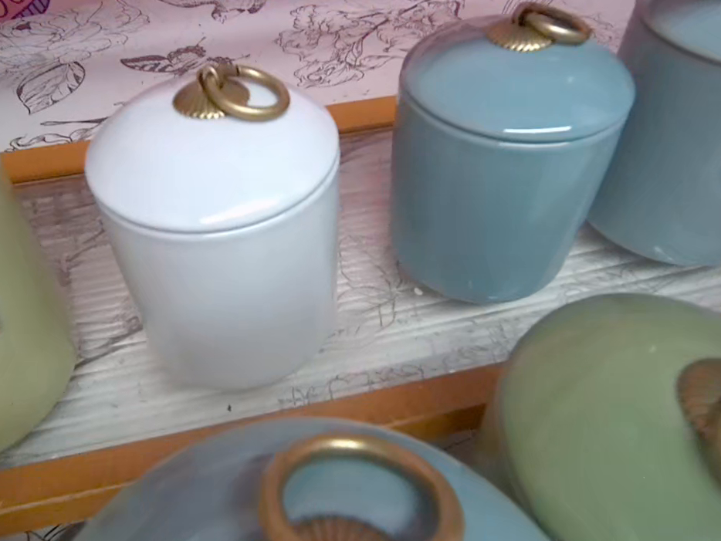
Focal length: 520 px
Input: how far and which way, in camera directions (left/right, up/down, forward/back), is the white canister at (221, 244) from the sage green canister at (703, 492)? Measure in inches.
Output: left by 4, up by 2 and forward by 2
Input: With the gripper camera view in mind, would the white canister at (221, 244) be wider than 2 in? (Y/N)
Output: Y
